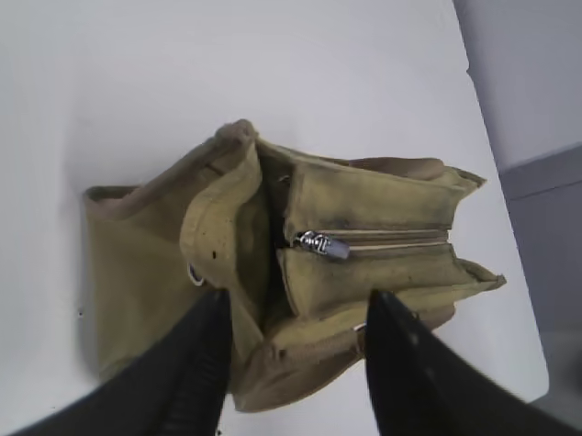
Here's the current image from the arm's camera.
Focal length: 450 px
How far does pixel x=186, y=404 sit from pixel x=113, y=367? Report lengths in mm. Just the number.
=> 235
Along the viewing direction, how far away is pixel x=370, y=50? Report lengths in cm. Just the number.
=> 61.7
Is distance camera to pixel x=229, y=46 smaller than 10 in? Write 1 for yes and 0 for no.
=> 0
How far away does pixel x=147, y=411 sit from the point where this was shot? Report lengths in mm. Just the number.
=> 67
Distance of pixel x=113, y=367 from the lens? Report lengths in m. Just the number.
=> 0.285
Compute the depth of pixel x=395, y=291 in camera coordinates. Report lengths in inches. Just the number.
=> 10.4
